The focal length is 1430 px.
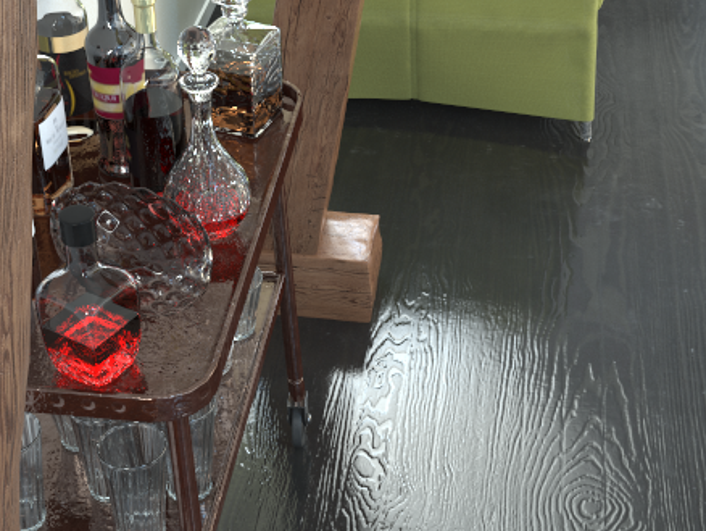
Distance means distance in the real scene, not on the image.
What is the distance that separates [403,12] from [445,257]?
645 mm

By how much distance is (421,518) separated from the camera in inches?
96.1

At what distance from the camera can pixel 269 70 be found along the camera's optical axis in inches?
81.6

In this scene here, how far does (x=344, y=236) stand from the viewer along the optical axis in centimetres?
288

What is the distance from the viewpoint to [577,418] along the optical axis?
8.70 feet

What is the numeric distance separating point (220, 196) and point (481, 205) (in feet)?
4.99

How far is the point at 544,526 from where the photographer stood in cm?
243

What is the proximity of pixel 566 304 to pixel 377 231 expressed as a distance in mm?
417

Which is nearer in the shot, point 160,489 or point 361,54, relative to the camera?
point 160,489

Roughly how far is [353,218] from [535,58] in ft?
2.49

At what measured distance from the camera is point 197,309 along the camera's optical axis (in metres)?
1.75

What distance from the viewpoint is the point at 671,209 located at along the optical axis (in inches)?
128

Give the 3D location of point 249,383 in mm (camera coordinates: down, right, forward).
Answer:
(173, -153, 2098)

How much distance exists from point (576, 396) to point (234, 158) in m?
1.11

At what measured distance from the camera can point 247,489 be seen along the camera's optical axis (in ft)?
8.20

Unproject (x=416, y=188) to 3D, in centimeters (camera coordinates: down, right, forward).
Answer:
(-18, 15, 331)

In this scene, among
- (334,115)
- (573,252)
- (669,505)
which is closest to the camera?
(669,505)

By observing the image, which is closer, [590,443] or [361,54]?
[590,443]

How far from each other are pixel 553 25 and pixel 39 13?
165 cm

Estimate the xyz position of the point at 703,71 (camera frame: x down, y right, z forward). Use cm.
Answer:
(-51, 93, 379)

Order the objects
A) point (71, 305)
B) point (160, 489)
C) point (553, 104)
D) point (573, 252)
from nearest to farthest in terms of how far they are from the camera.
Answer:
point (71, 305), point (160, 489), point (573, 252), point (553, 104)

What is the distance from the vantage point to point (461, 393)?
2713mm

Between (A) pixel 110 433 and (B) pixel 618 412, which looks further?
(B) pixel 618 412
